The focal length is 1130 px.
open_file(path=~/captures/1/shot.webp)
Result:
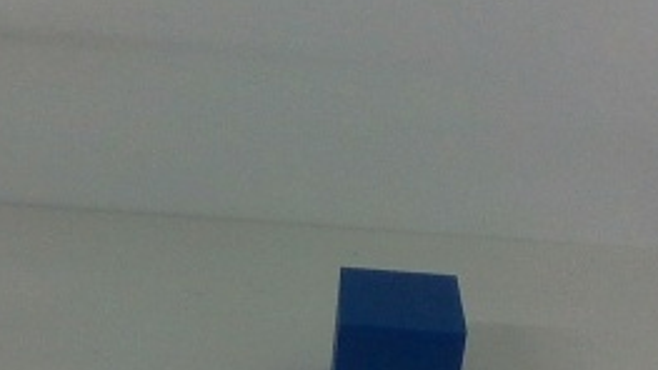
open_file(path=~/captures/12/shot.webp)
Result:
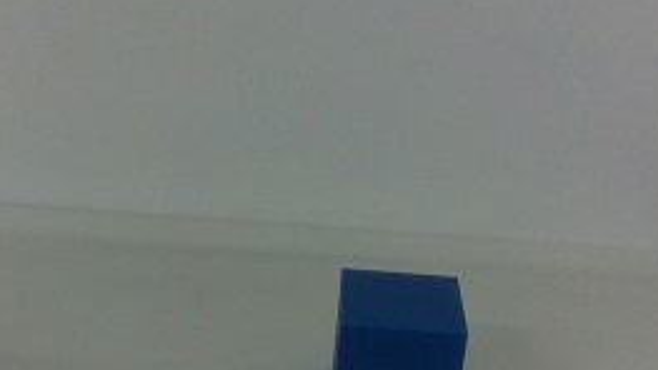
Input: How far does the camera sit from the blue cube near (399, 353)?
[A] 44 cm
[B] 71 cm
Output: [A]
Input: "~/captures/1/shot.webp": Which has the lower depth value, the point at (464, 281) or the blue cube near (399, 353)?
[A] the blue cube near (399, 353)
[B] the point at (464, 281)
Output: [A]
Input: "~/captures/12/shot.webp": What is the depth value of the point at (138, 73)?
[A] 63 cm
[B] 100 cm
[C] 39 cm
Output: [A]
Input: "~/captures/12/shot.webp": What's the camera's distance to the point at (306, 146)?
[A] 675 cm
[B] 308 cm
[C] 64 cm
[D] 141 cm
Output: [C]
